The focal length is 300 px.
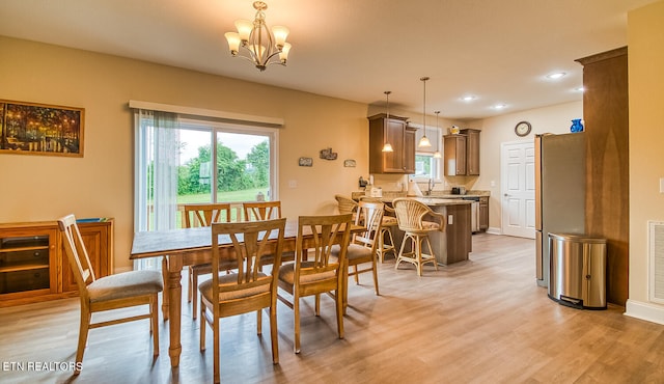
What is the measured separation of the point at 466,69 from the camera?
13.0 feet

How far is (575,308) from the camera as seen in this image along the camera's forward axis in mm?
2775

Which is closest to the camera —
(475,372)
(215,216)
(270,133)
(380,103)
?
(475,372)

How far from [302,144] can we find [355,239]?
7.03 ft

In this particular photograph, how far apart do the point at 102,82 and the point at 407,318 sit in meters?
4.08

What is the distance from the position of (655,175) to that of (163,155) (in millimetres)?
4846

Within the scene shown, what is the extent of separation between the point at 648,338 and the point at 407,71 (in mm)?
3476

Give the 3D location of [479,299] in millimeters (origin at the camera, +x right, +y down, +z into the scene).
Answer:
(1451, 1054, 2988)

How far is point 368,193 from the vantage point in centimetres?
555

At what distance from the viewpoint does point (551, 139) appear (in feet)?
10.6

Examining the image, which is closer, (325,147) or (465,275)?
(465,275)

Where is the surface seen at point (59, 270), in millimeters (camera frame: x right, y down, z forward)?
(-2663, 766, 2979)

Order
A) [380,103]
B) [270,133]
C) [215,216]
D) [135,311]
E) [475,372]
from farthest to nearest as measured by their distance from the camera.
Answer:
[380,103] → [270,133] → [215,216] → [135,311] → [475,372]

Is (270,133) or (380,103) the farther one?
(380,103)

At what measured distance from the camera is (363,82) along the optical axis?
4.48 meters

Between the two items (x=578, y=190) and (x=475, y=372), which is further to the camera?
(x=578, y=190)

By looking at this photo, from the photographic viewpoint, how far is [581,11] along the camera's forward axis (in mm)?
2637

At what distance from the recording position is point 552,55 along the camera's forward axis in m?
3.56

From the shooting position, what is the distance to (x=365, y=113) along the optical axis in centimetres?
572

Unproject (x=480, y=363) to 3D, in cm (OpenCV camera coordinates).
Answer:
(94, 108, 192)

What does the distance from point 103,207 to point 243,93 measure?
225 cm

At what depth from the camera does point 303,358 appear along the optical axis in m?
1.98

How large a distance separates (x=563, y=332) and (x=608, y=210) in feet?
4.37
